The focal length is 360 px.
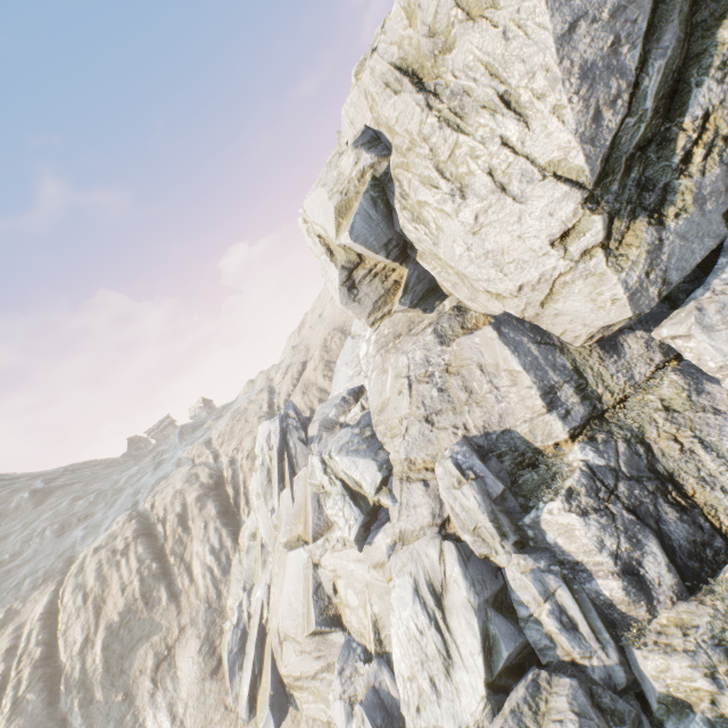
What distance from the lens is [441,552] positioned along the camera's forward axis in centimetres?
1441

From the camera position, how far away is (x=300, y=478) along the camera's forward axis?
22.9 meters

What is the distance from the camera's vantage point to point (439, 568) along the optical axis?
46.4 feet

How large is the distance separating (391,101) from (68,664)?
137 feet

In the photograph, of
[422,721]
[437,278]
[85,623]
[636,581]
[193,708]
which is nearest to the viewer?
[636,581]

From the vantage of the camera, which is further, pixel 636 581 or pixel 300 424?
pixel 300 424

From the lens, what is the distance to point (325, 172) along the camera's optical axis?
19547mm

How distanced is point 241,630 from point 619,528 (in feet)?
73.5

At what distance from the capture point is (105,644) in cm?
2686

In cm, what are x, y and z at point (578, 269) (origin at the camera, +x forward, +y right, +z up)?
(1172, 690, 306)

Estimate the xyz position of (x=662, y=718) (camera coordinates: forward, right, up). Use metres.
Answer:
(9.10, 7.47, -8.86)

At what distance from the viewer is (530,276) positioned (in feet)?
42.8

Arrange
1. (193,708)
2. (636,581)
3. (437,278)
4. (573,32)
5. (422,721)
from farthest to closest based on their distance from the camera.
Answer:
(193,708)
(437,278)
(422,721)
(636,581)
(573,32)

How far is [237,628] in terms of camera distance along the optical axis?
22891mm

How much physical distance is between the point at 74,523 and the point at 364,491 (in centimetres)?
5550

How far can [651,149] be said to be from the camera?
10.5m

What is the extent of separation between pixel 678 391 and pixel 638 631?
7.11 meters

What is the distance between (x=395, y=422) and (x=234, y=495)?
75.5 ft

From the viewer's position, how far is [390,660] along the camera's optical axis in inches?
601

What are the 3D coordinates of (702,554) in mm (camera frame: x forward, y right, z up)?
(10320, 9595, -5402)

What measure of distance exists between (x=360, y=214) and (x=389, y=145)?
3168 mm

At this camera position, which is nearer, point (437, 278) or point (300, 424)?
point (437, 278)
